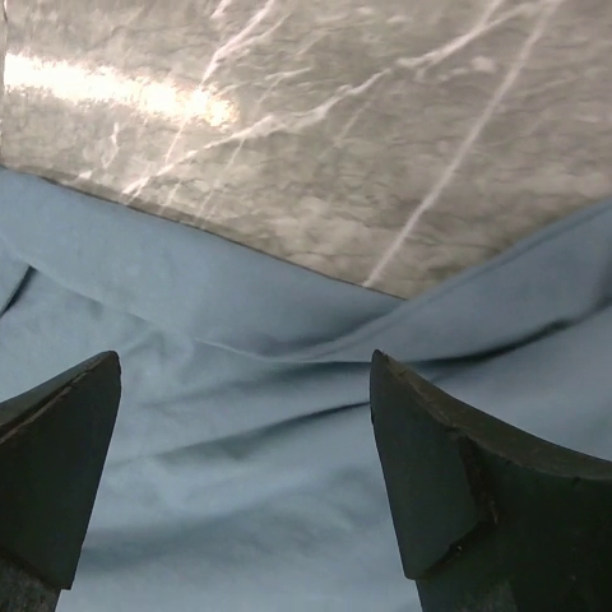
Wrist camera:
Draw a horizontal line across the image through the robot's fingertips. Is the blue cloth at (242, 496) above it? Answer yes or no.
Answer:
no
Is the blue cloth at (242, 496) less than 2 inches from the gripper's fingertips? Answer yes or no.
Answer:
no
